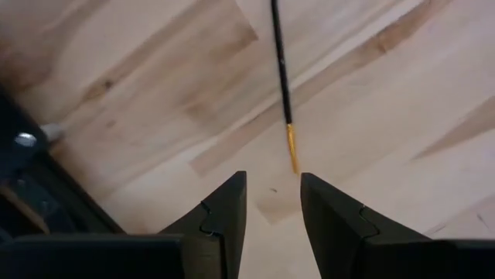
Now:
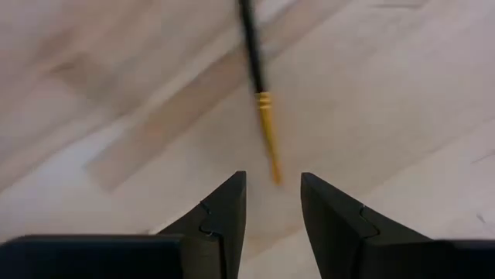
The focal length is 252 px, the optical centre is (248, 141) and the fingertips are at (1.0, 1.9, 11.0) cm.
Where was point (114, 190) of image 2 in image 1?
[202, 177]
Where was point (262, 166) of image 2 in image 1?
[286, 163]
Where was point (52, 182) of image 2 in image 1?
[169, 172]
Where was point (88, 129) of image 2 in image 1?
[195, 141]
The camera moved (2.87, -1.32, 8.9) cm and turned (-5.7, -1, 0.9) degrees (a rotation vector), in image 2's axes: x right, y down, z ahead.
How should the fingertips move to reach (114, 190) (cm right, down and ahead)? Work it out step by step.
In image 1: (202, 177)
Lens distortion: small
Corrected for the turn = (202, 177) rotated by (5.7, 1, -0.9) degrees = (207, 152)
Shift in x = 207 - 114 = 93 px
Pixels from centre = 207 - 248 = -41 px
Depth = (focal length * move right - pixels from centre * move ahead) / shift = (252 * 2.87 - (-41) * 8.9) / 93 = (723.24 - (-364.9)) / 93 = 1088.14 / 93 = 11.7 cm
Right of the camera = (x - centre x) * depth / focal length = (114 - 248) * 11.7 / 252 = -6.2 cm
Down from the camera = (y - centre y) * depth / focal length = (190 - 141) * 11.7 / 252 = 2.3 cm
Offset = (right, down, depth) - fingertips = (-6.2, 2.3, 11.7) - (1.0, 1.9, 11.0) = (-7.2, 0.4, 0.7) cm
Between the fingers? no
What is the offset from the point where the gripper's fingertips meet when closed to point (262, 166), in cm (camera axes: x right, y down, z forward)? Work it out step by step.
In image 1: (286, 163)
Lens distortion: small
Corrected for the turn = (286, 163) rotated by (5.7, 1, -0.9) degrees = (291, 137)
Shift in x = 291 - 262 = 29 px
Pixels from centre = 291 - 248 = 43 px
Depth = (focal length * move right - pixels from centre * move ahead) / shift = (252 * 2.87 - 43 * 8.9) / 29 = (723.24 - 382.7) / 29 = 340.54 / 29 = 11.7 cm
Right of the camera = (x - centre x) * depth / focal length = (262 - 248) * 11.7 / 252 = 0.6 cm
Down from the camera = (y - centre y) * depth / focal length = (166 - 141) * 11.7 / 252 = 1.2 cm
Offset = (right, down, depth) - fingertips = (0.6, 1.2, 11.7) - (1.0, 1.9, 11.0) = (-0.4, -0.7, 0.7) cm
Between the fingers? maybe
